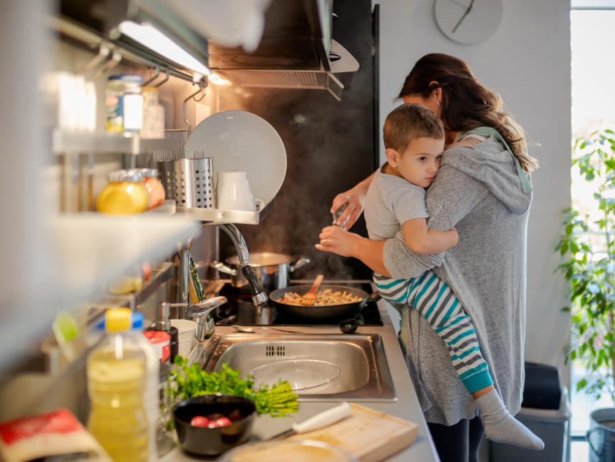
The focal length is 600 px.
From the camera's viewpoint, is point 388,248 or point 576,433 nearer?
point 388,248

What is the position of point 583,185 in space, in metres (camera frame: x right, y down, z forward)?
(1.58, -0.26, 3.40)

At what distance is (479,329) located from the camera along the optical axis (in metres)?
1.60

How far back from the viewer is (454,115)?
5.43 feet

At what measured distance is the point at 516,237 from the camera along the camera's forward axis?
1634mm

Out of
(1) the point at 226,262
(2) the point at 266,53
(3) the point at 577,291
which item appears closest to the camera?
(2) the point at 266,53

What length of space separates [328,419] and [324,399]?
186 mm

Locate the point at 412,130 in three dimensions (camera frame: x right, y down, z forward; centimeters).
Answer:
(28, -27, 157)

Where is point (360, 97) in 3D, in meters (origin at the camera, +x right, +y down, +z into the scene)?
(0.23, -0.57, 2.56)

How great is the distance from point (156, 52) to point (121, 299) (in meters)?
0.54

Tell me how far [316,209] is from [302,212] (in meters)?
0.06

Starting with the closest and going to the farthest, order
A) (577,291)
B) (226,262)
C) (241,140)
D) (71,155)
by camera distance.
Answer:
(71,155), (241,140), (226,262), (577,291)

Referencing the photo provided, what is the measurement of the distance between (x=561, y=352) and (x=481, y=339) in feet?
5.83

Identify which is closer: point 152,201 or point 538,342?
point 152,201

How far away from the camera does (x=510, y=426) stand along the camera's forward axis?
5.02ft

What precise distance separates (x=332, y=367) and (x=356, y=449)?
0.67 meters

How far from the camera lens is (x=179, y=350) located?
4.50 feet

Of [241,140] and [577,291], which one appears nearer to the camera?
[241,140]

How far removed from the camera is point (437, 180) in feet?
5.10

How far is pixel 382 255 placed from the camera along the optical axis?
164 cm

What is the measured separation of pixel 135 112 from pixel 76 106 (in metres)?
0.22

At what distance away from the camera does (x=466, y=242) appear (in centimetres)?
160

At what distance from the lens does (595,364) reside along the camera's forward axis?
9.97 ft
